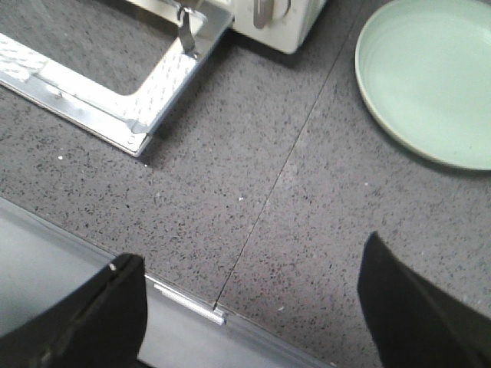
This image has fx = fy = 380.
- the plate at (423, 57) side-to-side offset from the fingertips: Right 18.2 cm.
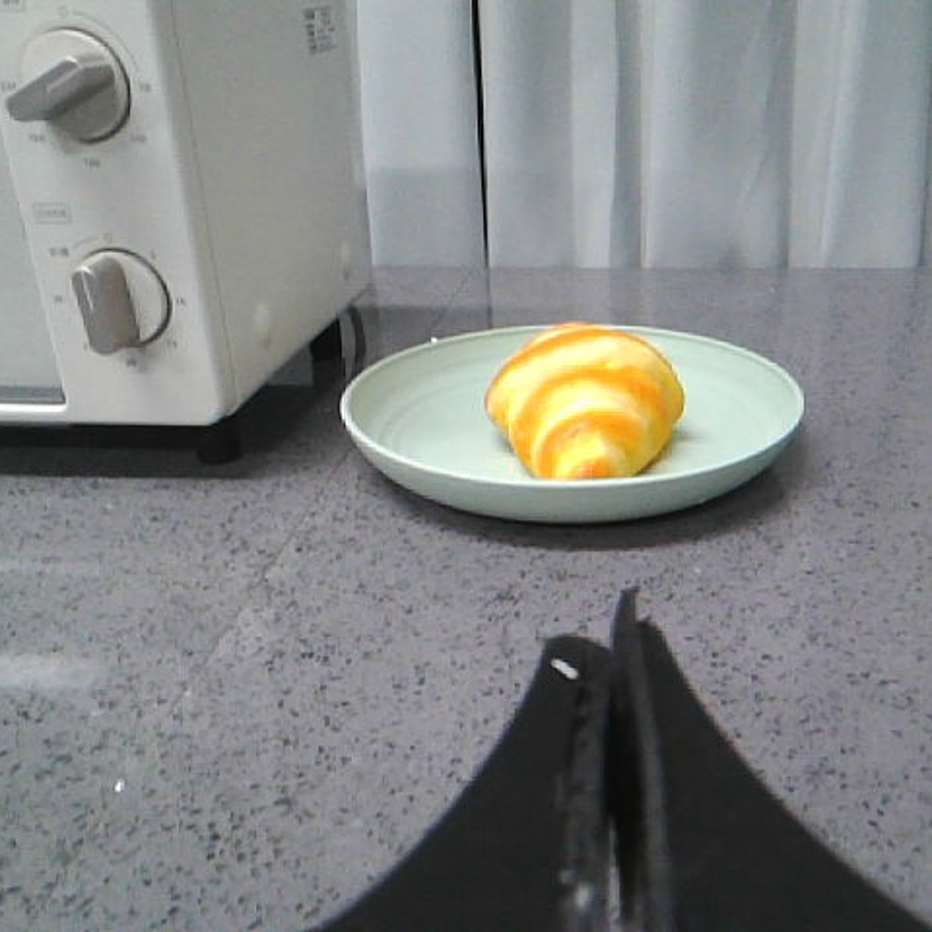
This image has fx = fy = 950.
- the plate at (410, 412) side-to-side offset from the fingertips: Left 8.7 cm.
